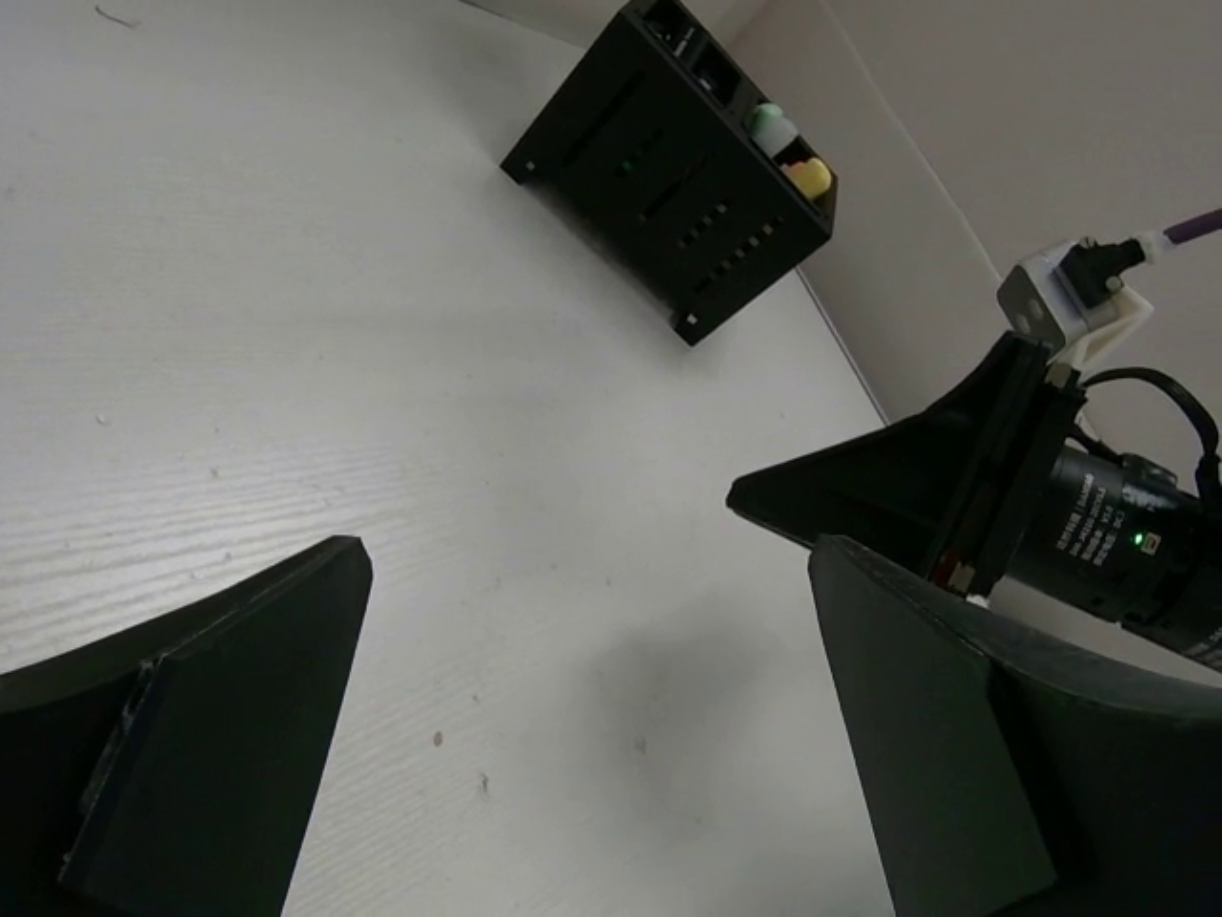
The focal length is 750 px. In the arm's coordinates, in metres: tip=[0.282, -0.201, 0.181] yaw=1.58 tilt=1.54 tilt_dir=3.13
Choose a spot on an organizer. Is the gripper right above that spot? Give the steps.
Organizer: at (642, 148)
Spot straight below the gripper: (291, 754)
Error right in the image ≈ 0.096 m
Error up in the image ≈ 0.371 m
Image right, in the arm's axes = (cos(yaw), sin(yaw)) = (cos(1.58), sin(1.58)) = (-0.009, 1.000)
Image up, in the arm's axes = (-sin(yaw), cos(yaw)) = (-1.000, -0.009)
Move = error right * image right + error up * image up = 0.096 * (-0.009, 1.000) + 0.371 * (-1.000, -0.009) = (-0.372, 0.093) m
New position = tip + move = (0.282, -0.201) + (-0.372, 0.093) = (-0.090, -0.108) m
Length of the move = sqrt((-0.372)^2 + 0.093^2) = 0.383 m
Lined up (within 0.02 m)? 0.383 >= 0.02, so no
